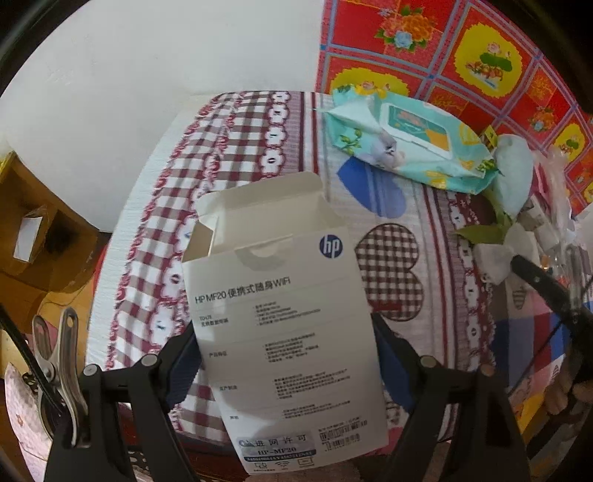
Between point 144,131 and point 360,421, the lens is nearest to point 360,421.
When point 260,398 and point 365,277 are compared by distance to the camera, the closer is point 260,398.
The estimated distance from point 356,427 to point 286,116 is 29.0 centimetres.
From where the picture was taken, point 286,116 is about 23.4 centimetres away.
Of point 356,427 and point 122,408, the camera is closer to point 356,427.
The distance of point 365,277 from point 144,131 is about 46.1 centimetres.
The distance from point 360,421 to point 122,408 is 19.3 centimetres.
